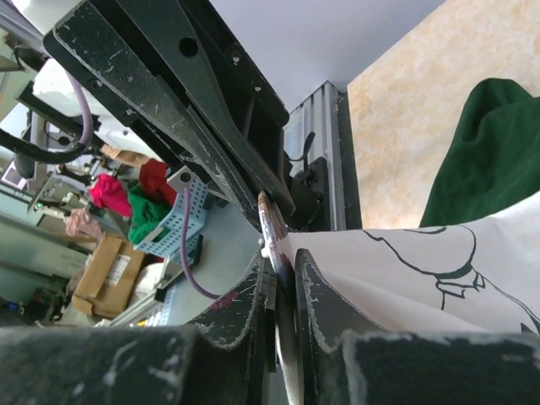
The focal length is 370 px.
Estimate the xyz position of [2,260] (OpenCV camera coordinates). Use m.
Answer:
(-3.323, 0.722, 4.757)

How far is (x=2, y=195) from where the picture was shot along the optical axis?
429.1cm

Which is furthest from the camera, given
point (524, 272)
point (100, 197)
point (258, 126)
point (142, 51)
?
point (100, 197)

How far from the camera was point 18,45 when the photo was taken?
730mm

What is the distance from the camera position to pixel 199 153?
0.144 metres

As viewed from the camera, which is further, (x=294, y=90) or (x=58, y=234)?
(x=58, y=234)

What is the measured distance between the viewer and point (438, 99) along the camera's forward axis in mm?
437

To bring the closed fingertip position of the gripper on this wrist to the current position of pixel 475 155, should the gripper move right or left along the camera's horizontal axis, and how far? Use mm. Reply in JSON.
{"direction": "right", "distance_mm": 186}

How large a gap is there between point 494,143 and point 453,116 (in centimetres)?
9.2

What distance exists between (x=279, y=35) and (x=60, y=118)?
386 millimetres

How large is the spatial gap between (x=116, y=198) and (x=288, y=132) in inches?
94.87

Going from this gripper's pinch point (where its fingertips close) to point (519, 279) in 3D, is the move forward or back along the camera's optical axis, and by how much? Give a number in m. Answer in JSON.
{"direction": "forward", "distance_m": 0.101}

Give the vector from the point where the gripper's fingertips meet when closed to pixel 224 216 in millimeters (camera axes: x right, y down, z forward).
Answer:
(-101, 8, 637)

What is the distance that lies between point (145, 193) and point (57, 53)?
714 millimetres

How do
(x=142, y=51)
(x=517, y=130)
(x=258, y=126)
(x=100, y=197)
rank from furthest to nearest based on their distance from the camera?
(x=100, y=197) → (x=517, y=130) → (x=258, y=126) → (x=142, y=51)

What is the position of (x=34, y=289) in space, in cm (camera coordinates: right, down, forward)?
(-323.7, 120.4, 521.9)

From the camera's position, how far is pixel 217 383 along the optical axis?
0.035m

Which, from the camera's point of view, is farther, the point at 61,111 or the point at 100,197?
the point at 100,197

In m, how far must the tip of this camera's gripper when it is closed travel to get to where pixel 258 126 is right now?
0.077

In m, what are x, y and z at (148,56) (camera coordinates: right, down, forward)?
(-0.051, -0.062, 0.159)

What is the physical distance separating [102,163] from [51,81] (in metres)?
2.692

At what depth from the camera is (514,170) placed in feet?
0.993

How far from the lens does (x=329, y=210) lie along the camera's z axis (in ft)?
1.634

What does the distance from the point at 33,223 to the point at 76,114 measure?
4996 mm

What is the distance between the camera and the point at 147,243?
2.902 ft

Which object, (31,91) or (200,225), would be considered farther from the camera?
(200,225)

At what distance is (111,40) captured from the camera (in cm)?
15.7
